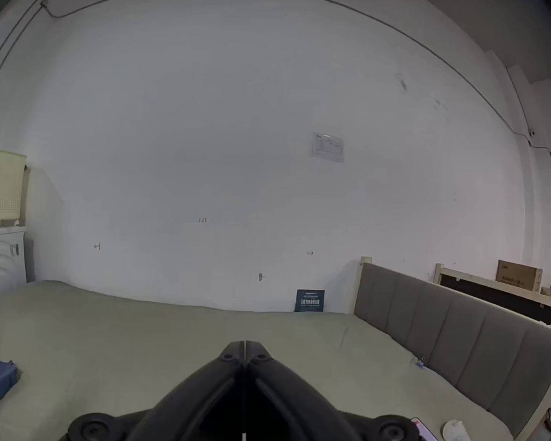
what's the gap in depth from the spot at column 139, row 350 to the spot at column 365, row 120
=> 32.0 in
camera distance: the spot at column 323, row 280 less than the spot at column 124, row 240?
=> No
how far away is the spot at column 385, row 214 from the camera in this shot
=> 53.2 in
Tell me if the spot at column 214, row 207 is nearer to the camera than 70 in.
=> Yes
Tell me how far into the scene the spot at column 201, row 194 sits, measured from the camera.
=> 43.5 in
